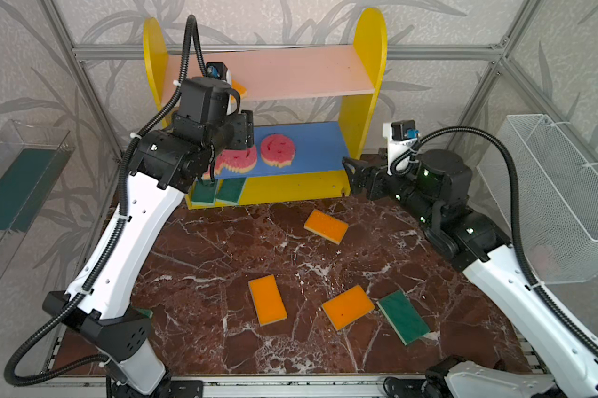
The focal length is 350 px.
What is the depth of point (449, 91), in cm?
109.7
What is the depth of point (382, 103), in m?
1.134
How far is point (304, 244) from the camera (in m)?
1.006
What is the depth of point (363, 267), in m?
0.960
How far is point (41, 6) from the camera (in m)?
0.847
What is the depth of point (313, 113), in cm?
117.2
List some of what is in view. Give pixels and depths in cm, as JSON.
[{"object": "green sponge", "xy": [230, 193], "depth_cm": 109.5}]
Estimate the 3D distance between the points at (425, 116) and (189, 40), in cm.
94.2
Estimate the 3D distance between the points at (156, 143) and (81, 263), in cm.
75.2
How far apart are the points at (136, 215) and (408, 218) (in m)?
0.873
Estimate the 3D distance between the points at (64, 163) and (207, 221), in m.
0.424
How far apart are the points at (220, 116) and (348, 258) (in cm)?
64.2
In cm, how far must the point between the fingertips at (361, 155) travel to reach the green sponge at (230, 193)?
50.8
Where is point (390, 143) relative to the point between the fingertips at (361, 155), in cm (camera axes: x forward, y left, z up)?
-10.9, -2.0, 1.3
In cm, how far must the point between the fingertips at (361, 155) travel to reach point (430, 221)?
20.8
